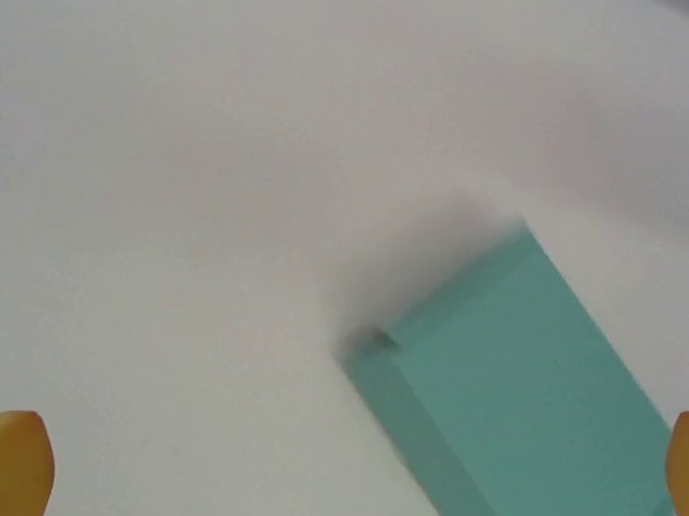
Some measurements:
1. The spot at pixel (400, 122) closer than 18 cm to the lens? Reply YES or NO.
NO.
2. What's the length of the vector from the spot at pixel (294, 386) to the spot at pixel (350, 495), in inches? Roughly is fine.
About 2 in.
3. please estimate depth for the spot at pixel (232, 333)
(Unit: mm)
Close to 276 mm.
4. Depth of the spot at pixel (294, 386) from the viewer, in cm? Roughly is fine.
That's 28 cm.
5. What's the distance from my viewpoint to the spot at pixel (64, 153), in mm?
Roughly 270 mm from the viewpoint.
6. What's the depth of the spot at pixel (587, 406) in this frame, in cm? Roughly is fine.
The camera is 28 cm from the spot at pixel (587, 406).
